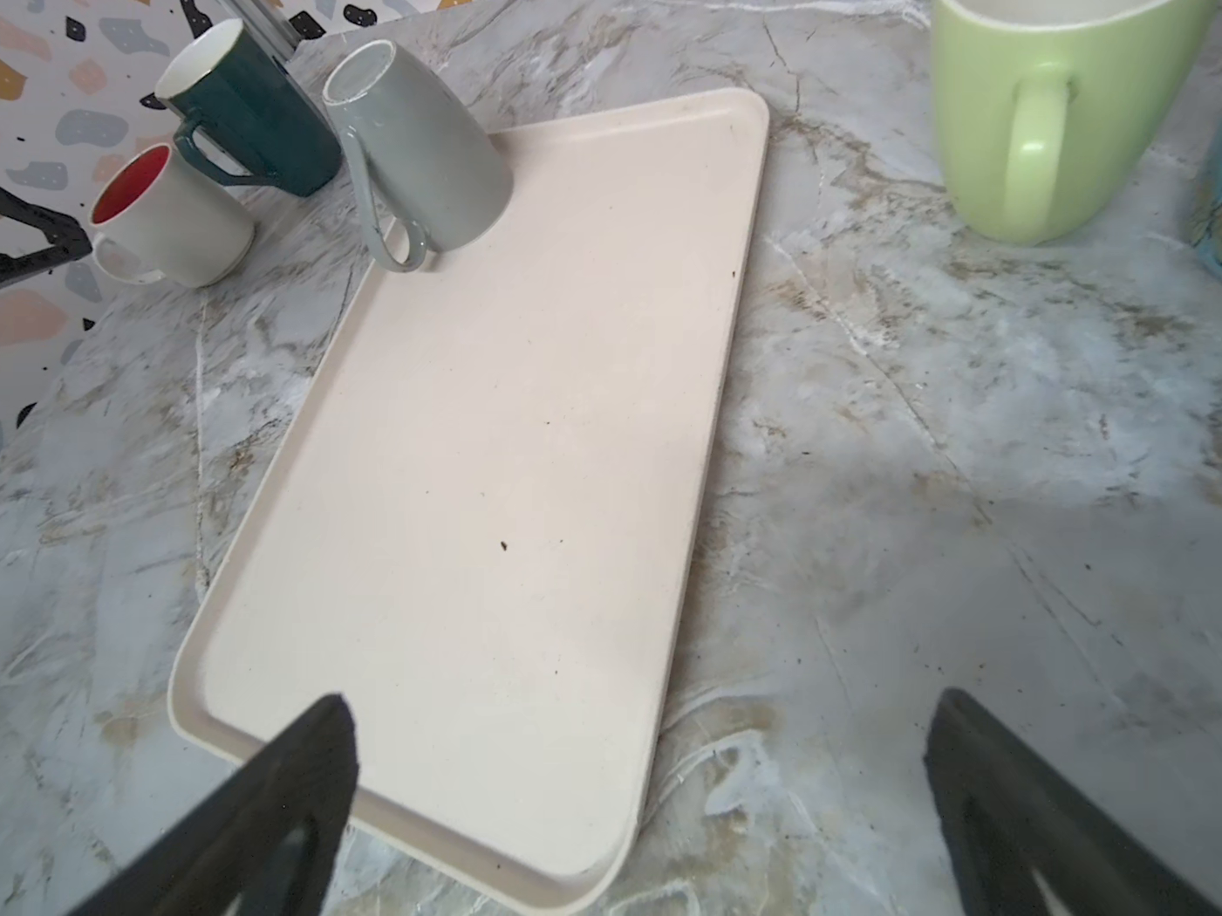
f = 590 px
Test: the pale grey mug at [425, 161] width greater than 150 mm? Yes or no? Answer: no
For the white mug at [169, 223] and the tray at [454, 569], whose distance to the camera is larger? Answer: the white mug
Along the viewing direction, how far away is the pale grey mug at [425, 161]? Answer: 352 mm
